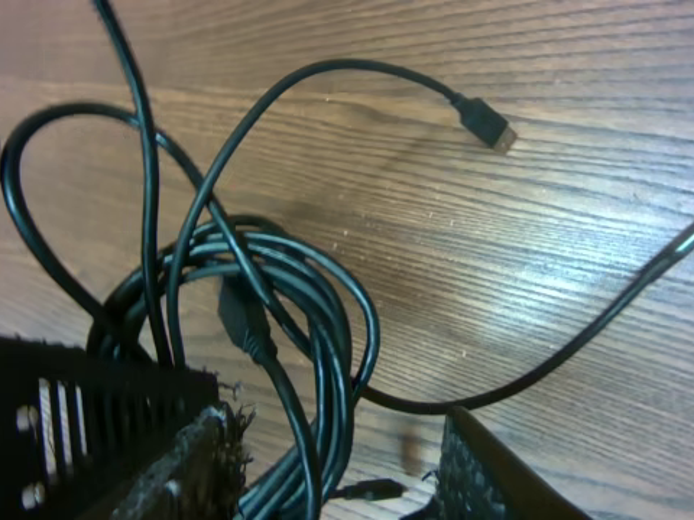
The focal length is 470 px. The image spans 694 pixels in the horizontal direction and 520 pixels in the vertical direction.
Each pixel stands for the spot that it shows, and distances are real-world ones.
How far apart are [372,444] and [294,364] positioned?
0.07 m

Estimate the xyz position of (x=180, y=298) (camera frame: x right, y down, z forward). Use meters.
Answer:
(-0.123, 0.028, 0.345)

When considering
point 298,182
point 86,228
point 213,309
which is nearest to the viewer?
point 298,182

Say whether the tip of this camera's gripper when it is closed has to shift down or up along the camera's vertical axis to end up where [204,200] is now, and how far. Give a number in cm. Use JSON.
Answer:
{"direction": "up", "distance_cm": 5.5}

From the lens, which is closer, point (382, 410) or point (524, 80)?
point (524, 80)

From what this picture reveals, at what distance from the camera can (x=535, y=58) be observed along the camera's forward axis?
0.793ft

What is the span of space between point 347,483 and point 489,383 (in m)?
0.10

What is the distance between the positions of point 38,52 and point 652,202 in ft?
1.81

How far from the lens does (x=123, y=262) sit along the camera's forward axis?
37.8 cm

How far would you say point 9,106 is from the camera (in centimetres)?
48.7

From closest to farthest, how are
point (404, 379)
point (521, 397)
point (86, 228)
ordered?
point (521, 397)
point (404, 379)
point (86, 228)

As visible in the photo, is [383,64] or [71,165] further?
[71,165]

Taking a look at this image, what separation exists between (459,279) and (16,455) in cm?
19.8

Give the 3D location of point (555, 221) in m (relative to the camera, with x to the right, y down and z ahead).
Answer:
(0.103, -0.019, 0.230)

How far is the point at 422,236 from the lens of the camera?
10.30 inches

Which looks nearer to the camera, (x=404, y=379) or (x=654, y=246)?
(x=654, y=246)

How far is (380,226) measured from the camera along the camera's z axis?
27.4cm

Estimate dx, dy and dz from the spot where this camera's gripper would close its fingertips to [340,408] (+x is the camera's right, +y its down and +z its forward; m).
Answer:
(-0.002, 0.014, 0.058)

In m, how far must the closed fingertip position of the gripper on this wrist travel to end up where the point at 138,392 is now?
0.09

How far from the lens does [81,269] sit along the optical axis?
40.3cm

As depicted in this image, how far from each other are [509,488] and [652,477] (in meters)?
0.19

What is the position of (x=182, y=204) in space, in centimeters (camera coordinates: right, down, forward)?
(-12.3, -4.2, 35.1)

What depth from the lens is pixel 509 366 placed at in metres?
0.23

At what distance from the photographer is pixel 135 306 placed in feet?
0.53

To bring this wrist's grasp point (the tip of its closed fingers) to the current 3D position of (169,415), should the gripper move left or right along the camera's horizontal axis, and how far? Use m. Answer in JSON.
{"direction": "left", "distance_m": 0.061}

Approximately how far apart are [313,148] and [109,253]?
8.12 inches

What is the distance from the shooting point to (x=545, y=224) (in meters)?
0.23
